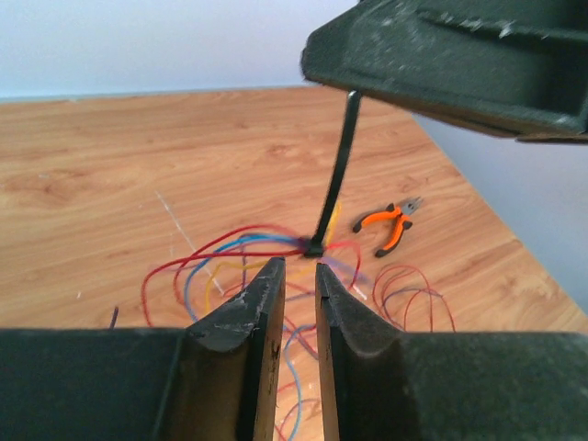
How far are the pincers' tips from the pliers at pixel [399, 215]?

~17.3 inches

